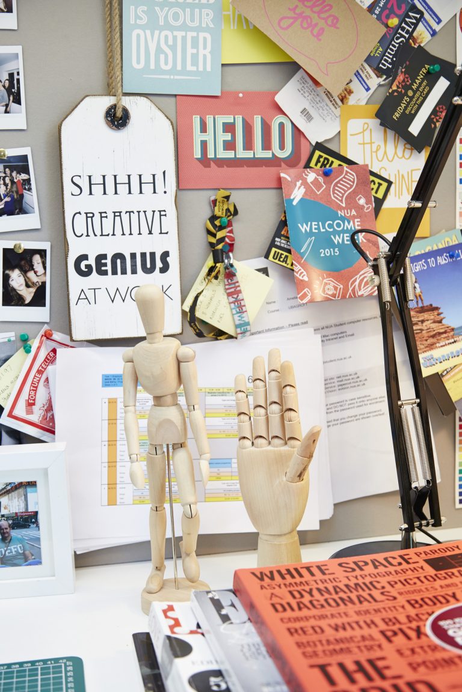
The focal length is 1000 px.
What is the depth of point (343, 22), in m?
1.055
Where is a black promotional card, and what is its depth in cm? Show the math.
Pixel: (338, 160)
Opposite edges: (312, 150), (385, 194)
Span in the image = √((385 - 312)² + (194 - 150)²) = 85 px
Physical span ≈ 9.3 cm
Distance = focal length × physical span / span in the image = 1000 × 9.3 / 85 = 109.4 cm
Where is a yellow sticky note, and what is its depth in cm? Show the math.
Pixel: (219, 298)
Opposite edges: (183, 309), (272, 282)
Span in the image = √((272 - 183)² + (309 - 282)²) = 93 px
Physical span ≈ 9.9 cm
Distance = focal length × physical span / span in the image = 1000 × 9.9 / 93 = 106.5 cm
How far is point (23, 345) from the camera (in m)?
1.040
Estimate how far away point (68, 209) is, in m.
1.024
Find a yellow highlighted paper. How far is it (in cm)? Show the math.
Pixel: (383, 162)
Opposite edges: (354, 106), (423, 236)
Span in the image = √((423 - 354)² + (236 - 106)²) = 147 px
Physical span ≈ 16.3 cm
Distance = focal length × physical span / span in the image = 1000 × 16.3 / 147 = 110.9 cm
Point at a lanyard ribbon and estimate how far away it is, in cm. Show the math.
Pixel: (218, 262)
Opposite edges: (221, 190), (222, 339)
Span in the image = √((222 - 221)² + (339 - 190)²) = 149 px
Physical span ≈ 15.9 cm
Distance = focal length × physical span / span in the image = 1000 × 15.9 / 149 = 106.7 cm
